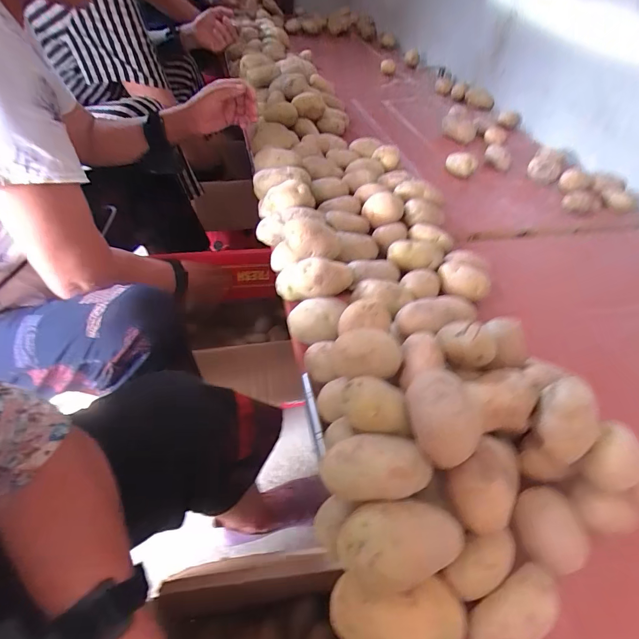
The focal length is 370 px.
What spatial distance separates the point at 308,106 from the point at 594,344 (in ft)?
2.50

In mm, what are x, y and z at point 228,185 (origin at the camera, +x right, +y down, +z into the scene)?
(-251, -371, 1036)

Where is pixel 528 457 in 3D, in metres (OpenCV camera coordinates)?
(0.192, 0.126, 0.343)

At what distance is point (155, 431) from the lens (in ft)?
1.29

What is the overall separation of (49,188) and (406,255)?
0.45m

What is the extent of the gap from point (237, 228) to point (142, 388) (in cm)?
86.4

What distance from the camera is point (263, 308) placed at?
960mm

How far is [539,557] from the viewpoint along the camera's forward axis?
0.31 meters

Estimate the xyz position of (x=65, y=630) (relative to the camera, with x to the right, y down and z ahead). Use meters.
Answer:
(-0.172, 0.210, 0.253)

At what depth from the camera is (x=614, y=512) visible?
0.31 meters

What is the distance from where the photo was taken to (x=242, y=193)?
1.06 metres

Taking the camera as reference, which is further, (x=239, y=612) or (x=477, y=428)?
(x=239, y=612)

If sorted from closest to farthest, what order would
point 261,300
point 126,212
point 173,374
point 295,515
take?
point 173,374
point 295,515
point 126,212
point 261,300

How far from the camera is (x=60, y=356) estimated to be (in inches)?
17.24

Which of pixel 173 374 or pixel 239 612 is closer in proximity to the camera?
pixel 173 374

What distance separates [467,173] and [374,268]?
437mm

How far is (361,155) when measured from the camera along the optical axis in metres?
0.77

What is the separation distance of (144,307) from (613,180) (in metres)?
0.97

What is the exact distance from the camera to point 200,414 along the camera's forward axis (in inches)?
15.55

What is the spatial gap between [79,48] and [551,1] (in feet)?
3.77

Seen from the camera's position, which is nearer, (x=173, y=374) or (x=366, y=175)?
(x=173, y=374)

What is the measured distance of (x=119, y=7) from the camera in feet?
2.75

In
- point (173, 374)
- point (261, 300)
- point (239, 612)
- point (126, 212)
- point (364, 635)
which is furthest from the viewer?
point (261, 300)
